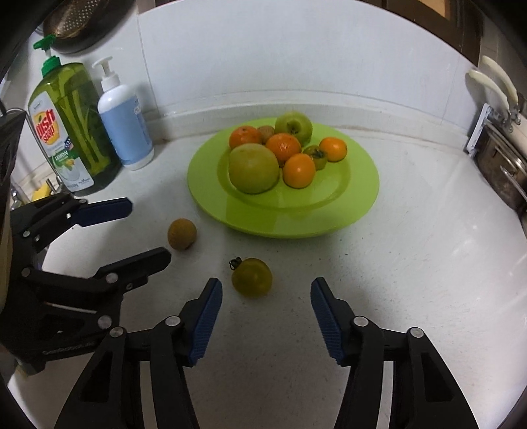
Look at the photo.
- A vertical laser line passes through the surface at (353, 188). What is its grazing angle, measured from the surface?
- Approx. 72°
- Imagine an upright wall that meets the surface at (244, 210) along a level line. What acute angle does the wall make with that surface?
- Approx. 73°
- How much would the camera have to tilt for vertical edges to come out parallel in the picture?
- Approx. 50°
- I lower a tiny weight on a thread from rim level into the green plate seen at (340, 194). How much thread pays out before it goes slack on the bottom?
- Approx. 1.4 cm
